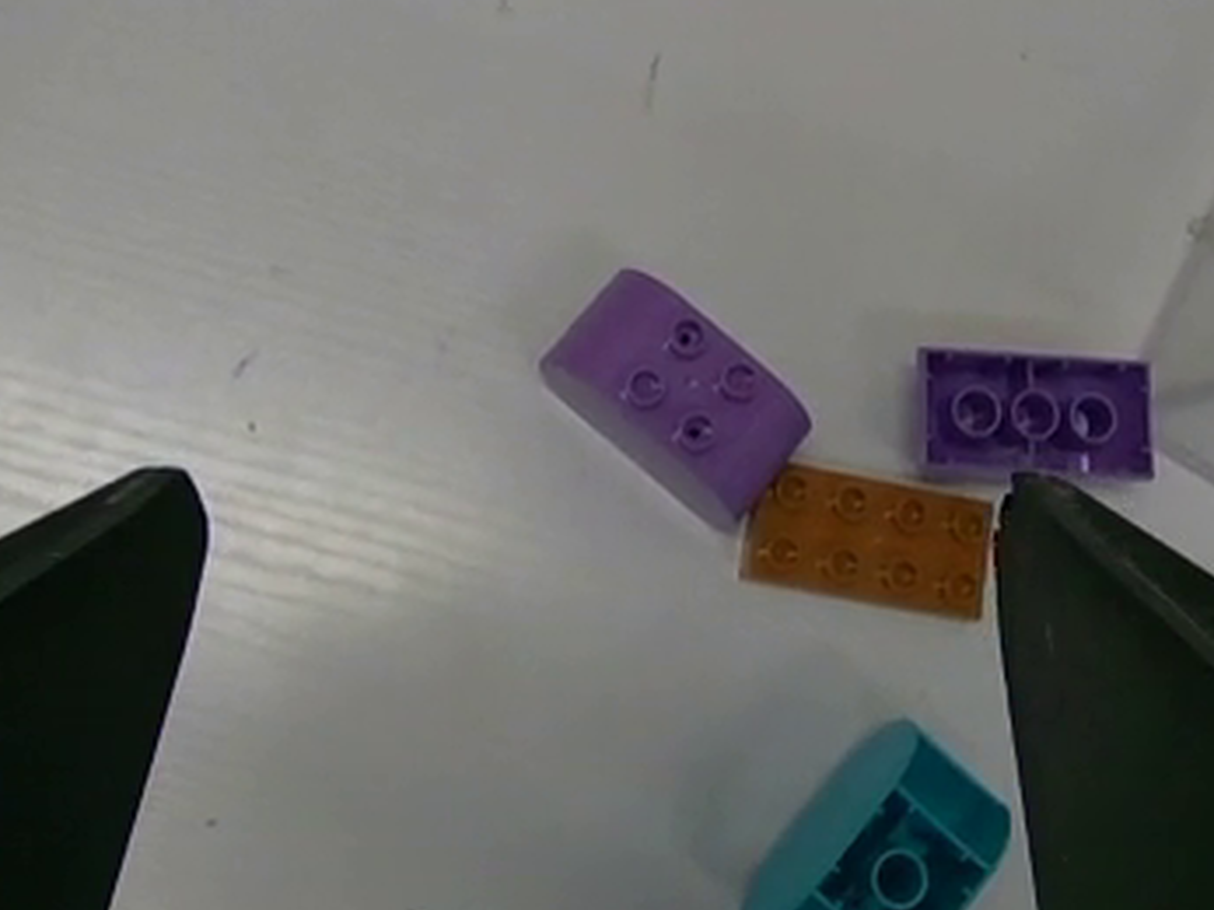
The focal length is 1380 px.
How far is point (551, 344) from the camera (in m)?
0.36
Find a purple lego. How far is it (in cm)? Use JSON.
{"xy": [645, 369], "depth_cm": 31.9}
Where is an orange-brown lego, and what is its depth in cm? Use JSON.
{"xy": [834, 533], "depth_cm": 35.2}
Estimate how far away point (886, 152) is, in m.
0.38
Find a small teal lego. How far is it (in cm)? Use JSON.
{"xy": [879, 866], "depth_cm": 30.8}
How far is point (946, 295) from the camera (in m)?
0.38
